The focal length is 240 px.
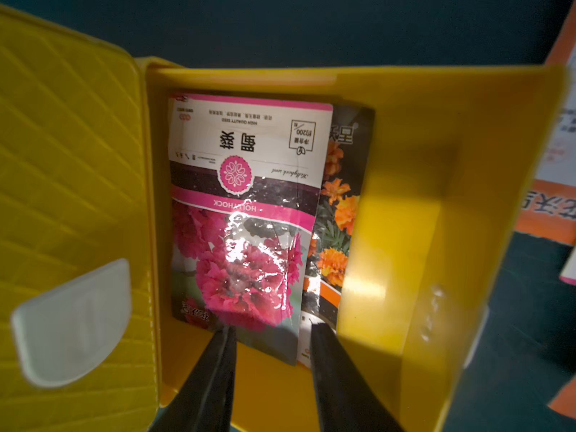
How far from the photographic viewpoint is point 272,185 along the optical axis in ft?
0.48

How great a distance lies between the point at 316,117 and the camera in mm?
130

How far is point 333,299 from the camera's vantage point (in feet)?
0.54

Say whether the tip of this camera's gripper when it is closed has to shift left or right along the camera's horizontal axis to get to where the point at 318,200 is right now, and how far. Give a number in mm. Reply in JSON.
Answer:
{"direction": "right", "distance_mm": 21}

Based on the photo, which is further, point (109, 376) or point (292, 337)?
point (292, 337)

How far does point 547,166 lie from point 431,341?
0.297 ft

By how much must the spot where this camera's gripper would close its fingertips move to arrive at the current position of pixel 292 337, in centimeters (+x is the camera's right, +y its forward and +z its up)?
(0.6, 8.2, -3.4)

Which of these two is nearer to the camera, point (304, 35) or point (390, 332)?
point (304, 35)

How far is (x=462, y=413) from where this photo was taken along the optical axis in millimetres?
165

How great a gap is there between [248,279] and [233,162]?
0.08 meters

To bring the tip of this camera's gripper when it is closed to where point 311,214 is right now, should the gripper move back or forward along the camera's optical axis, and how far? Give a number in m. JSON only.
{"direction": "forward", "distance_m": 0.052}

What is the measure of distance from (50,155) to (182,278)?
0.452ft

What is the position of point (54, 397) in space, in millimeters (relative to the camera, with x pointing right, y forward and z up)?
(-86, 84, -62)

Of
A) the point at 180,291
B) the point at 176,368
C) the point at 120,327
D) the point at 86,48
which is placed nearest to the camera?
the point at 86,48

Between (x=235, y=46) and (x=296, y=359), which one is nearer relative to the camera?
(x=235, y=46)

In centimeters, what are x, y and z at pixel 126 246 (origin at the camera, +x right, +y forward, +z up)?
(-7.1, 10.1, -1.3)

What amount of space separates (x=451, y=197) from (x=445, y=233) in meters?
0.02

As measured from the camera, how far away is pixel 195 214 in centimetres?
16.8

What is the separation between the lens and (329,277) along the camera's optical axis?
15.9 centimetres

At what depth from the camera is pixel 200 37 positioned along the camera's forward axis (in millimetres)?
165

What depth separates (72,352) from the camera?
7.9 cm

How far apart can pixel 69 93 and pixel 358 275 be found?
0.16 m

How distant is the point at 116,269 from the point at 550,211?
193 millimetres

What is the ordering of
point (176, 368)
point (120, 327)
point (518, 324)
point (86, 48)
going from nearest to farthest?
point (86, 48)
point (120, 327)
point (518, 324)
point (176, 368)

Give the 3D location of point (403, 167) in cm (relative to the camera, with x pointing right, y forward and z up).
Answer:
(6.3, 13.8, 2.5)

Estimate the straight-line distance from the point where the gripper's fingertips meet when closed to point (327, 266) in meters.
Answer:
0.07

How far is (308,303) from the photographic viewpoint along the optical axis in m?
0.17
